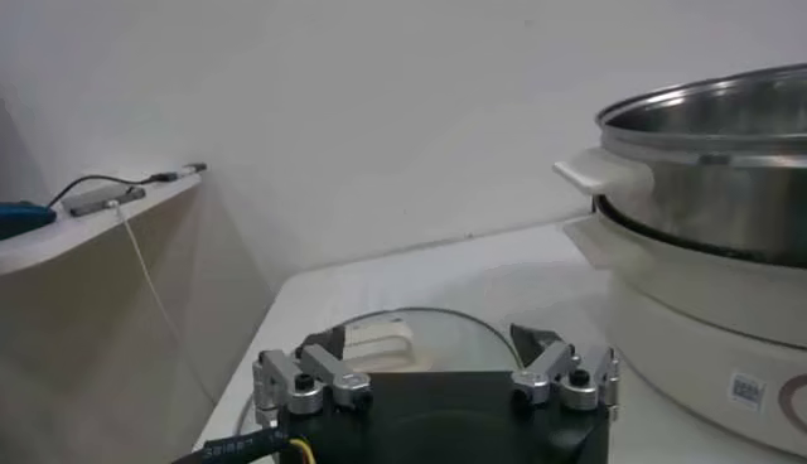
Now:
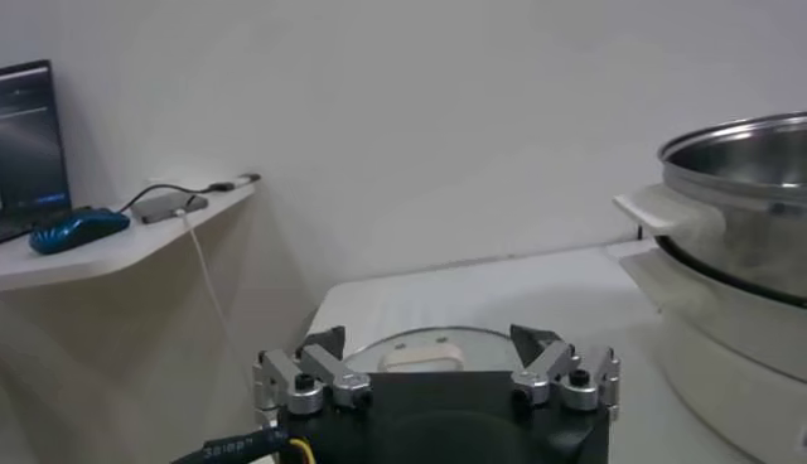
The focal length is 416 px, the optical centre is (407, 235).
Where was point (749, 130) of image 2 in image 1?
[682, 96]
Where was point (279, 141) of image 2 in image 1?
[223, 128]
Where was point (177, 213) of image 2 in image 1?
[109, 205]
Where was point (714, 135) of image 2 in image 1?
[649, 101]
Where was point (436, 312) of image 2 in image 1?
[393, 295]
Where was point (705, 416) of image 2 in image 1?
[649, 376]
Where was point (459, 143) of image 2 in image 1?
[410, 123]
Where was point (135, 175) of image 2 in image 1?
[69, 169]
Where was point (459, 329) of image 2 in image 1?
[414, 310]
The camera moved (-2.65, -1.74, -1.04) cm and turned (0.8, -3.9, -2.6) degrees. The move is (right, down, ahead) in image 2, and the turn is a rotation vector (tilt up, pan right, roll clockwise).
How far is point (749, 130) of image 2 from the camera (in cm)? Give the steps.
Same point in image 1: (682, 96)
Lens distortion: small
Without the rotation = (682, 96) rotated by (-0.8, 3.9, 2.6) degrees = (730, 109)
Shift in y = 109 − 130 = -21 px
Pixels from centre = 109 − 235 = -126 px
Depth = (focal length × move down − pixels from centre × move ahead) / shift = (416 × (-1.74) − (-126) × (-1.04)) / (-21) = (-723.84 − 131.04) / (-21) = -854.88 / (-21) = 40.7 cm
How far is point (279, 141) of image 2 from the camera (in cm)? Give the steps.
Same point in image 1: (223, 128)
Lens distortion: small
Without the rotation = (223, 128) rotated by (-0.8, 3.9, 2.6) degrees = (261, 130)
Shift in x = 261 − 279 = -18 px
Pixels from centre = 261 − 407 = -146 px
Depth = (focal length × move right − pixels from centre × move ahead) / shift = (416 × (-2.65) − (-146) × (-1.04)) / (-18) = (-1102.4 − 151.84) / (-18) = -1254.24 / (-18) = 69.7 cm
